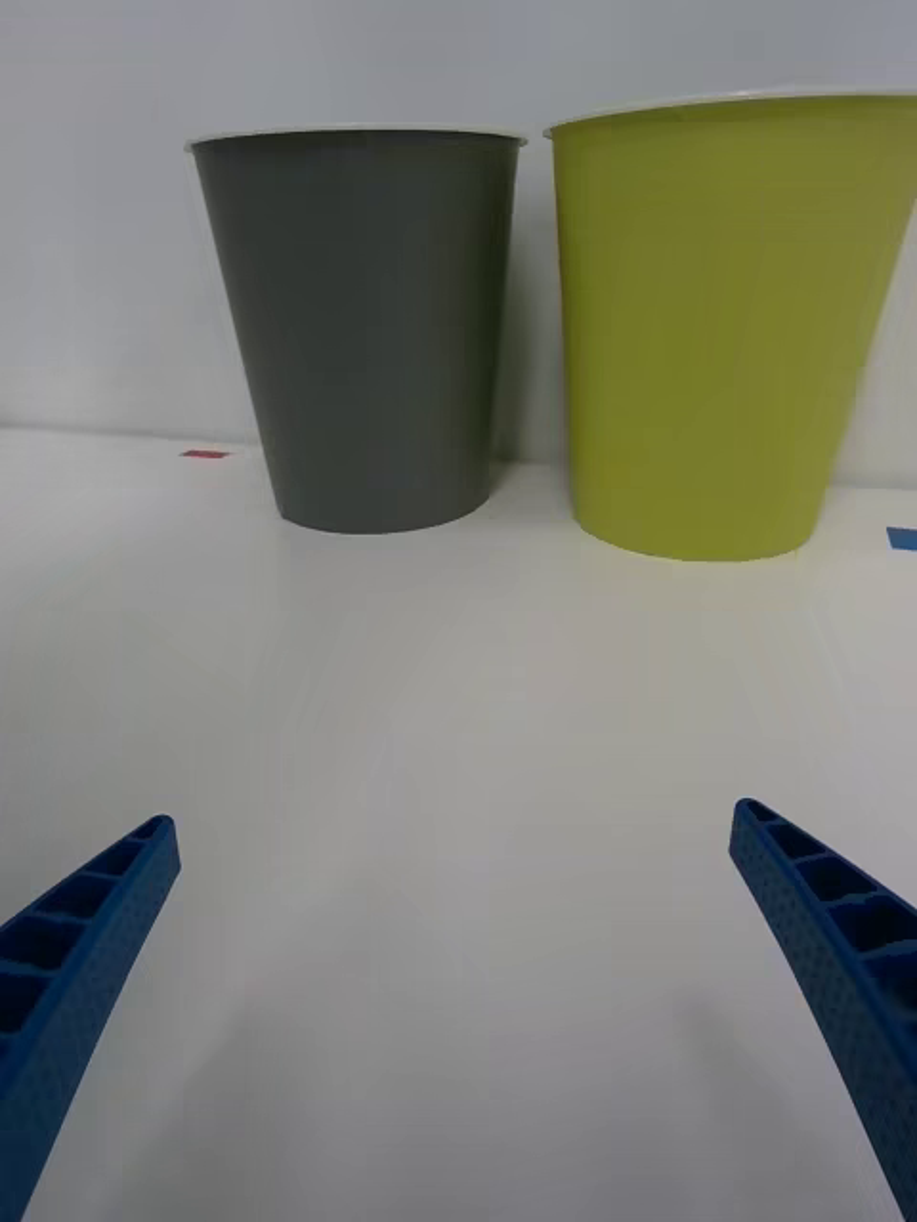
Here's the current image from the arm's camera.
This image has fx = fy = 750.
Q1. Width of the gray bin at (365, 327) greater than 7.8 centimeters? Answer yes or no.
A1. yes

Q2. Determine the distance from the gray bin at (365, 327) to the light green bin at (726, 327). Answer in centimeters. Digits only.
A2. 19.8

